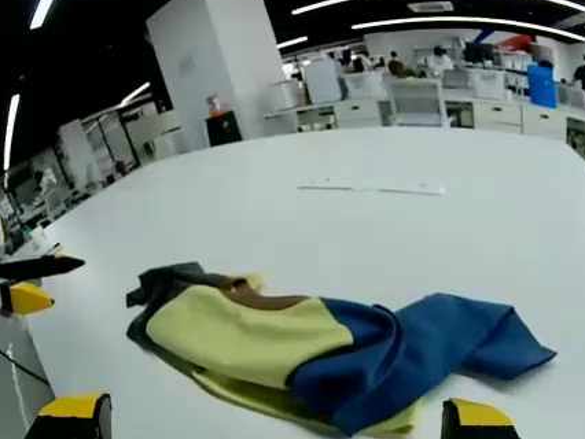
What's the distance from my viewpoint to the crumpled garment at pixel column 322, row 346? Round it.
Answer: The crumpled garment at pixel column 322, row 346 sits about 18 centimeters away.
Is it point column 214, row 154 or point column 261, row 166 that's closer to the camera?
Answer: Should be point column 261, row 166.
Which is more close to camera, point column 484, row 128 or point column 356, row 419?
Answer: The closer one is point column 356, row 419.
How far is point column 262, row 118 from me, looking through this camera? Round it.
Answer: 300 centimeters from the camera.
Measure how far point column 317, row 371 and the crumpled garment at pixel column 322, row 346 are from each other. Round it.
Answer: Just about 2 centimeters.
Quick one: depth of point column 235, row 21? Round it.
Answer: About 269 centimeters from the camera.
